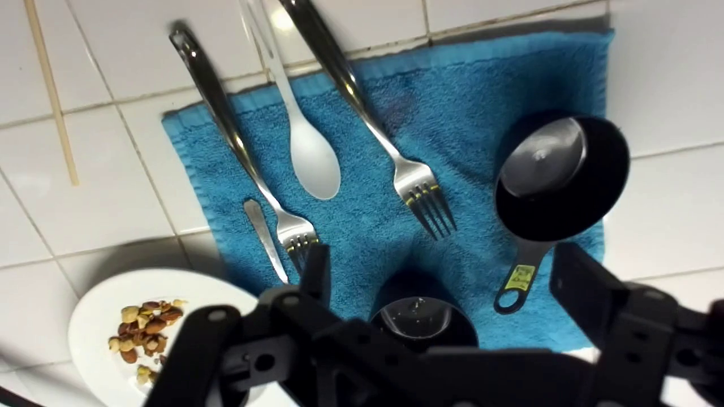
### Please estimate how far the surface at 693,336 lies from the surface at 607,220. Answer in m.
0.227

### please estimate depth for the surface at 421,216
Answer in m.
0.312

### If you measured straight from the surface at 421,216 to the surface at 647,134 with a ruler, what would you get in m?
0.164

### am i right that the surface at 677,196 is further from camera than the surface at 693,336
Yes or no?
Yes

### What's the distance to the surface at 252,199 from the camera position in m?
0.318

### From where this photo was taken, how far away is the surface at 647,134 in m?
0.284

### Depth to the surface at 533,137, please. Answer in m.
0.283

